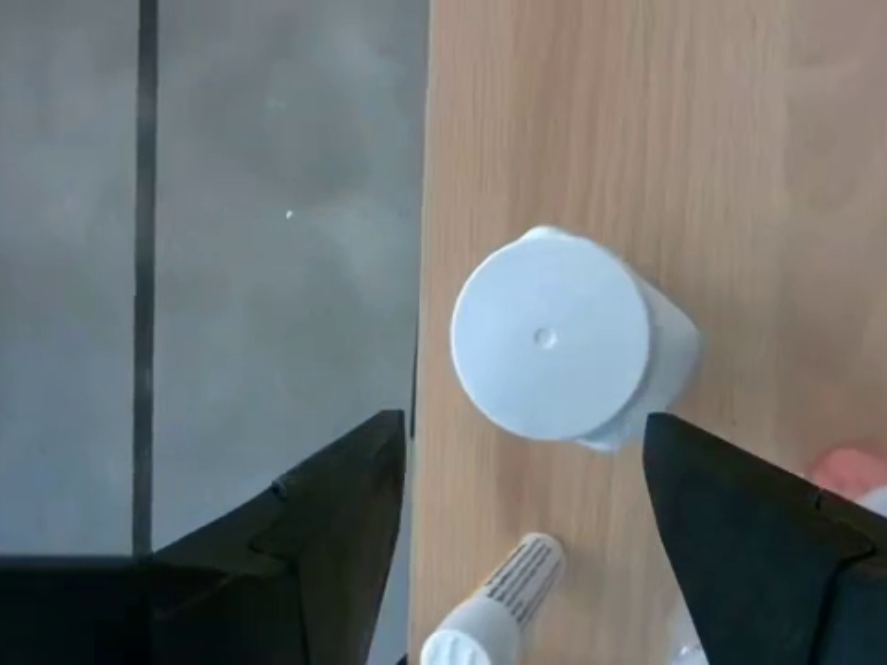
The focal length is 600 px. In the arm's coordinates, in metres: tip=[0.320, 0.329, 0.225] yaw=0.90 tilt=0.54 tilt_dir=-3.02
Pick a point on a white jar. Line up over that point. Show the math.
White jar: pixel (557, 361)
Where the gripper would land: (542, 440)
Gap right in the picture ≈ 0.003 m
Gap up in the picture ≈ 0.015 m
Picture right, in the arm's axes = (cos(yaw), sin(yaw)) = (cos(0.90), sin(0.90)) = (0.622, 0.783)
Picture up, in the arm's axes = (-sin(yaw), cos(yaw)) = (-0.783, 0.622)
Move = gap right * picture right + gap up * picture up = 0.003 * (0.622, 0.783) + 0.015 * (-0.783, 0.622) = (-0.010, 0.012) m
New position = tip + move = (0.320, 0.329) + (-0.010, 0.012) = (0.310, 0.341) m
Length of the move = sqrt((-0.010)^2 + 0.012^2) = 0.016 m
Lined up already (within 0.02 m)? 0.016 < 0.02, so yes
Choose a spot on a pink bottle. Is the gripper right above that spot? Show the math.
Pink bottle: pixel (849, 470)
Where the gripper would land: (542, 440)
Gap right in the picture ≈ 0.061 m
Gap up in the picture ≈ -0.016 m
Picture right, in the arm's axes = (cos(yaw), sin(yaw)) = (cos(0.90), sin(0.90)) = (0.622, 0.783)
Picture up, in the arm's axes = (-sin(yaw), cos(yaw)) = (-0.783, 0.622)
Move = gap right * picture right + gap up * picture up = 0.061 * (0.622, 0.783) + (-0.016) * (-0.783, 0.622) = (0.050, 0.038) m
New position = tip + move = (0.320, 0.329) + (0.050, 0.038) = (0.370, 0.367) m
Length of the move = sqrt(0.050^2 + 0.038^2) = 0.063 m
Lined up (within 0.02 m)? 0.063 >= 0.02, so no
